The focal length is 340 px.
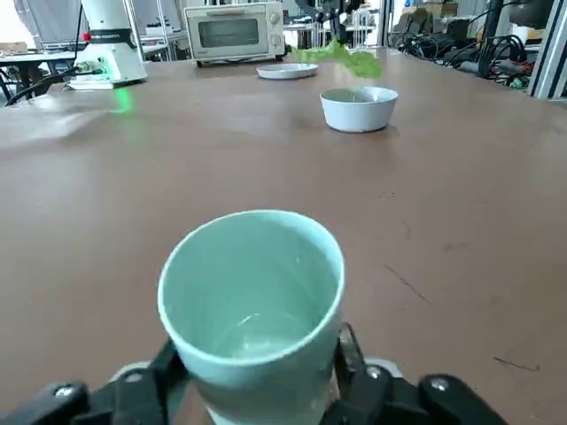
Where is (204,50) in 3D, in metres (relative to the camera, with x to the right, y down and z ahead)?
(-0.307, -0.624, 1.304)

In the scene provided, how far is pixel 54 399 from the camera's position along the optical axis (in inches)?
3.74

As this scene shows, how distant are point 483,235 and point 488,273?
0.160ft

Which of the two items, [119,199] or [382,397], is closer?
[382,397]

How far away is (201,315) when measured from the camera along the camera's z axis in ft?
0.479

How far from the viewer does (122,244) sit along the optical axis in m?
0.289

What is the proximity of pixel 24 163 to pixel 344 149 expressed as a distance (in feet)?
1.470

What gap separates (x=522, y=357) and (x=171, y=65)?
4.968ft

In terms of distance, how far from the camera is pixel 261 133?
1.765ft

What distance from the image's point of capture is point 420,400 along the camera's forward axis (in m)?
0.097

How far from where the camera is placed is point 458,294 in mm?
220

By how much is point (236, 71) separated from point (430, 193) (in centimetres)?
98.9

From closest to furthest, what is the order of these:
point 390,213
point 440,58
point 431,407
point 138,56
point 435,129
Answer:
point 431,407 → point 390,213 → point 435,129 → point 138,56 → point 440,58

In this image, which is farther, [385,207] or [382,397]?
[385,207]

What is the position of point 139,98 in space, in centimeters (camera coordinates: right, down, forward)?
(-35.7, -28.4, 84.1)

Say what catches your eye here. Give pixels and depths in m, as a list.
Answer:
- cup [252,292]: 0.163 m

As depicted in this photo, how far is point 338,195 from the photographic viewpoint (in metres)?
0.348

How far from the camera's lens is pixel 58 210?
1.148 feet
